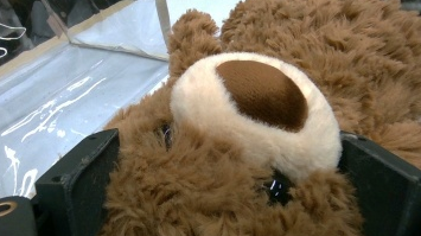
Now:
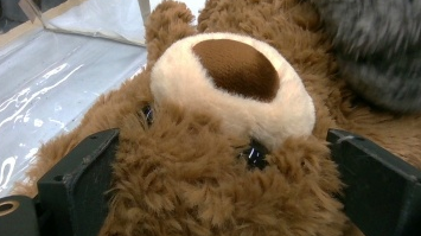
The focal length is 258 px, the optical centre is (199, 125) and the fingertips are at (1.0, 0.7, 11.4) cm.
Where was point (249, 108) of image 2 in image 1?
[274, 138]
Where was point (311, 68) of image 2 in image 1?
[341, 91]
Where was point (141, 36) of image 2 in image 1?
[162, 50]
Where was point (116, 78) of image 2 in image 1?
[136, 92]
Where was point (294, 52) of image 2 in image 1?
[324, 74]
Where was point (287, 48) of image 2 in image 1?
[317, 68]
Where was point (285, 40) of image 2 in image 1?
[314, 60]
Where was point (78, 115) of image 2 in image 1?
[98, 128]
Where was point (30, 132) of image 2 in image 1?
[52, 144]
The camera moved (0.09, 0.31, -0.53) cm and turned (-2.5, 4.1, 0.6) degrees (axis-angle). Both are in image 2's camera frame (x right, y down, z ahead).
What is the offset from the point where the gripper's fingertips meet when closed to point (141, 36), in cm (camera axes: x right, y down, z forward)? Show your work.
In image 1: (162, 50)
Lens distortion: small
Corrected for the turn = (162, 50) rotated by (2.5, -4.1, -0.6) degrees = (141, 37)
Disparity in y = 37 - 36 = 1 px, too small to triangulate
Depth ≈ 33.1 cm
Right of the camera ≈ -7.4 cm
Down from the camera ≈ -11.6 cm
Offset = (right, down, depth) - fingertips = (-7.4, -11.6, 33.1) - (1.0, 0.7, 11.4) = (-8.4, -12.3, 21.7) cm
Is that point where the fingertips would close? no
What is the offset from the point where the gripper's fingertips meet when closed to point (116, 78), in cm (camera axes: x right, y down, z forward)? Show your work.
In image 1: (136, 92)
Lens distortion: small
Corrected for the turn = (136, 92) rotated by (2.5, -4.1, -0.6) degrees = (115, 80)
Disparity in y = 80 - 78 = 2 px, too small to triangulate
Depth ≈ 29.0 cm
Right of the camera = (x - centre x) × depth / focal length = (116 - 199) × 29.0 / 258 = -9.3 cm
Down from the camera = (y - centre y) × depth / focal length = (78 - 125) × 29.0 / 258 = -5.3 cm
Offset = (right, down, depth) - fingertips = (-9.3, -5.3, 29.0) - (1.0, 0.7, 11.4) = (-10.3, -6.0, 17.6) cm
Is that point where the fingertips would close? no
